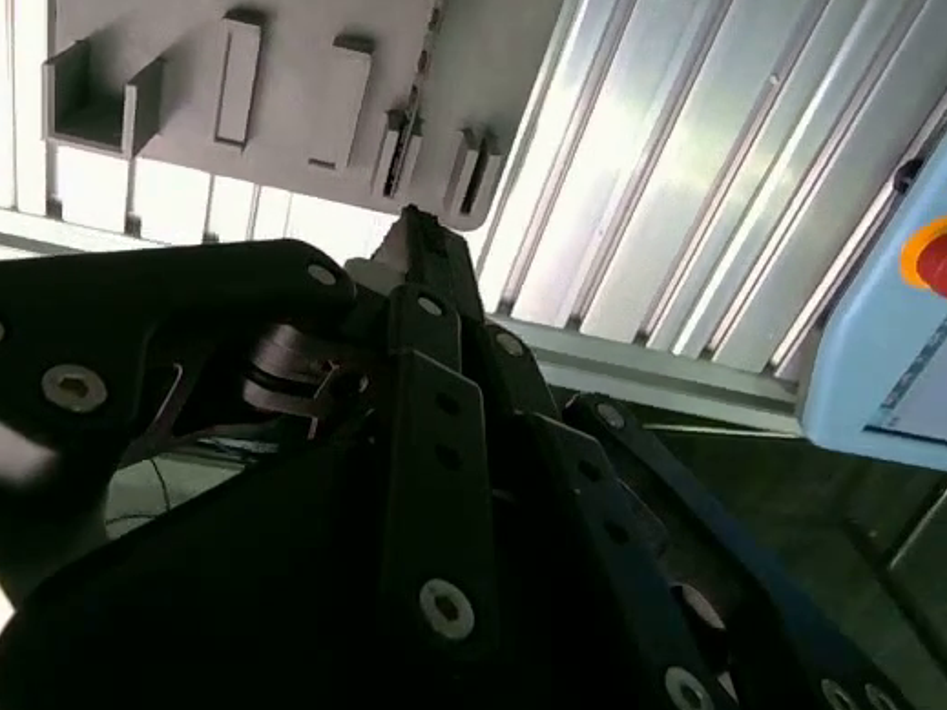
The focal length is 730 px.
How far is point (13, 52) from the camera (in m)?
0.324
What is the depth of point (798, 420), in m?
0.400
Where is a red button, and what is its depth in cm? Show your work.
Position in the image: (936, 263)
Edges: (937, 238), (937, 292)
Size in pixels = 292 - 238 = 54 px
Real size ≈ 2.4 cm
Depth = focal length × real size / size in pixels = 730 × 2.4 / 54 = 32.4 cm
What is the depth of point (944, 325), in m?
0.350
